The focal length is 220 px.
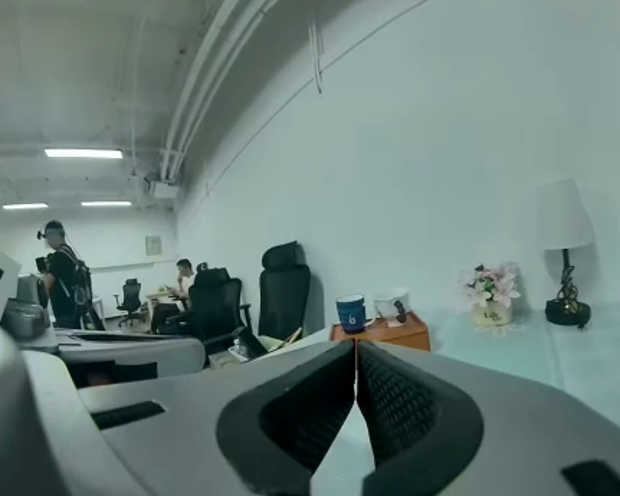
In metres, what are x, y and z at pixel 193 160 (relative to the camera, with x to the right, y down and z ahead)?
(-2.108, -1.499, 3.621)

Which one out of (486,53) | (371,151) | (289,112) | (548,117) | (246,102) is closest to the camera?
(548,117)

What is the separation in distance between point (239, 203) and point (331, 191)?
48.58 inches

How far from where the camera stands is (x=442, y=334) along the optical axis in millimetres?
536

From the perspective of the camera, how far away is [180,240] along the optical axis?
192.32 inches

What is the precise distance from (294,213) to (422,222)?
0.83 meters

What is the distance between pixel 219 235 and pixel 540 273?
2.79 meters

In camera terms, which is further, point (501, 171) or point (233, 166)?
point (233, 166)

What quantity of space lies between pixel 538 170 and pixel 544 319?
453 millimetres

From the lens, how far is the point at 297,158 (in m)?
1.32

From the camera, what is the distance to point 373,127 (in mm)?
865

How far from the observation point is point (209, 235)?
2925mm

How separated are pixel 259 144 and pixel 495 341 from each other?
6.268ft

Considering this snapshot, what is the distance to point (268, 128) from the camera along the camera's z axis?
62.67 inches

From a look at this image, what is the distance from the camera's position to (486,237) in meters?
0.56

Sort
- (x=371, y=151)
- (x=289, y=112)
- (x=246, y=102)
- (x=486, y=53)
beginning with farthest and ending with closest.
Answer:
(x=246, y=102) > (x=289, y=112) > (x=371, y=151) > (x=486, y=53)

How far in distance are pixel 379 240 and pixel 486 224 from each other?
442mm

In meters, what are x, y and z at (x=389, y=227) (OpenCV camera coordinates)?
(0.325, -0.083, 0.856)

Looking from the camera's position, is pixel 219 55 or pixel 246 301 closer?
pixel 219 55

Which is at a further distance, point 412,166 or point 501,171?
point 412,166

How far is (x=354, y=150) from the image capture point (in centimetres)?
96.2

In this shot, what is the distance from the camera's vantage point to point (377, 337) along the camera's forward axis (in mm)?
487

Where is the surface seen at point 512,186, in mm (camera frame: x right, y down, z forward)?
(616, -192, 474)
